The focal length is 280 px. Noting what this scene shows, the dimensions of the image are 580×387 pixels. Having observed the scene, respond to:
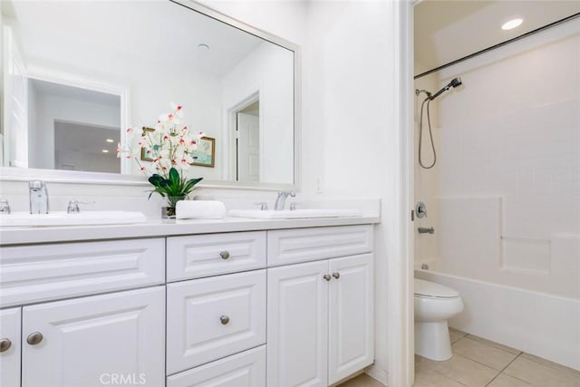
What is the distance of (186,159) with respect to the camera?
54.4 inches

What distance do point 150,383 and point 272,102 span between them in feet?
5.14

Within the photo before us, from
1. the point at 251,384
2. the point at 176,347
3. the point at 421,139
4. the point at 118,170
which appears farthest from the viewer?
the point at 421,139

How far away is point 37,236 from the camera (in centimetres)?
69

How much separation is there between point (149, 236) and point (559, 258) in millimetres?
2582

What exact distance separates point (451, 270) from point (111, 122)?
2766 mm

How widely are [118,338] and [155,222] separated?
1.18 feet

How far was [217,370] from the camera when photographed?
37.9 inches

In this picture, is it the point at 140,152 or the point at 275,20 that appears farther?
the point at 275,20

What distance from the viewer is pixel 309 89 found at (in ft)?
6.43

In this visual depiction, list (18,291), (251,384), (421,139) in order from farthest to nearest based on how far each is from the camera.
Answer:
(421,139)
(251,384)
(18,291)

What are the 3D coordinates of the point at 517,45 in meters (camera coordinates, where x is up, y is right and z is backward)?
(1.14, 1.76, -2.19)

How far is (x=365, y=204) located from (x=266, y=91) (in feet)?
3.14

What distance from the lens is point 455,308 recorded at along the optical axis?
5.51 feet

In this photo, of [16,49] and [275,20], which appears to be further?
[275,20]

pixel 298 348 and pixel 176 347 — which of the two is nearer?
pixel 176 347

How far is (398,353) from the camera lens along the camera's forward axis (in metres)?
1.39

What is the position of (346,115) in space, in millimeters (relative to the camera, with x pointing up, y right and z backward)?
(463, 336, -1680)

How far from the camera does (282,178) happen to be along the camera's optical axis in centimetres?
187

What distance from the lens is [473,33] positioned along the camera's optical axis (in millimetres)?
2102

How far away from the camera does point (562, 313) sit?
5.56 feet

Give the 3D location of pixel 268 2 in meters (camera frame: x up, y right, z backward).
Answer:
(1.23, -0.14, -1.82)

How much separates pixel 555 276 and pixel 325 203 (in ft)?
5.67
